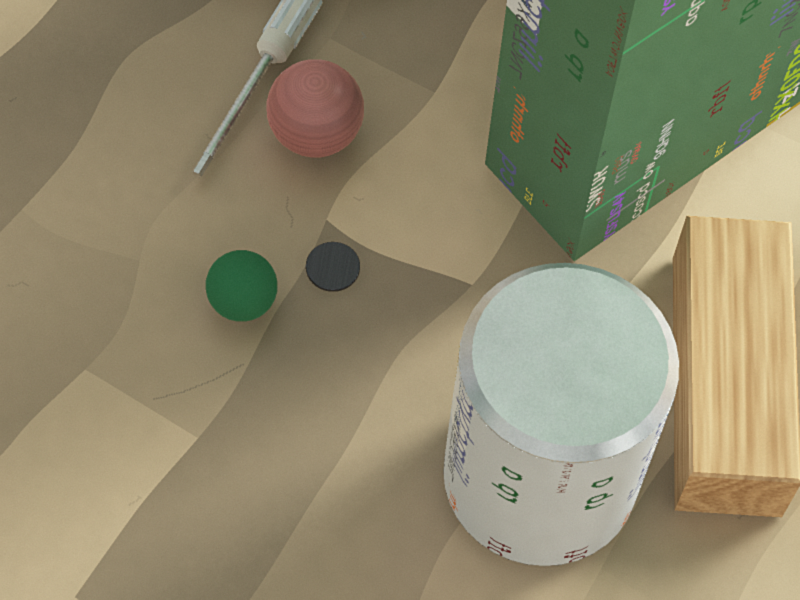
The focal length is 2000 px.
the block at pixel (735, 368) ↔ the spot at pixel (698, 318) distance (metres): 0.024
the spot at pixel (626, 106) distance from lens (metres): 0.716
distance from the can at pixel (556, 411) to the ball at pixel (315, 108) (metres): 0.197
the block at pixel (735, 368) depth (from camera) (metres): 0.750
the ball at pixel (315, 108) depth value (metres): 0.796
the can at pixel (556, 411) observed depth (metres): 0.660
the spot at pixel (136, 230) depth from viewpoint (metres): 0.811
